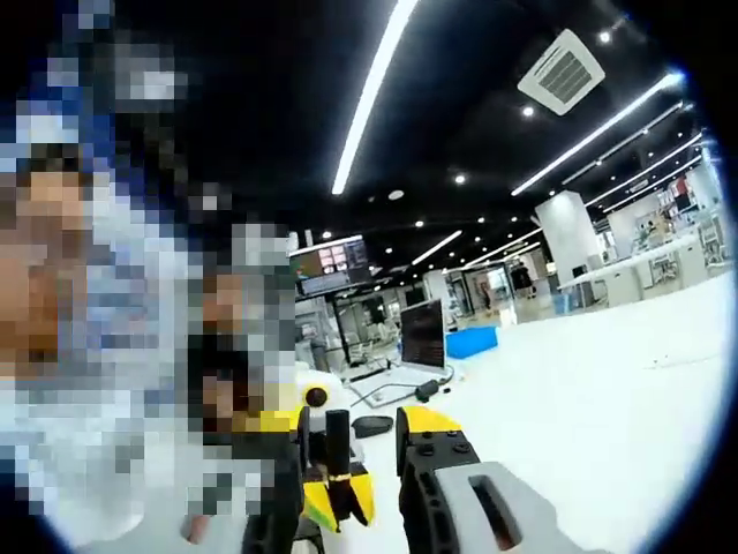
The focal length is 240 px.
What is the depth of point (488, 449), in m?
0.28
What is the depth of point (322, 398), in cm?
22.3
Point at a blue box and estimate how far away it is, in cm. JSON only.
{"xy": [465, 343], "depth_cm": 94.1}
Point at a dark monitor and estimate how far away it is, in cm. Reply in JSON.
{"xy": [421, 320], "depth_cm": 85.9}
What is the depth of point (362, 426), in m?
0.50
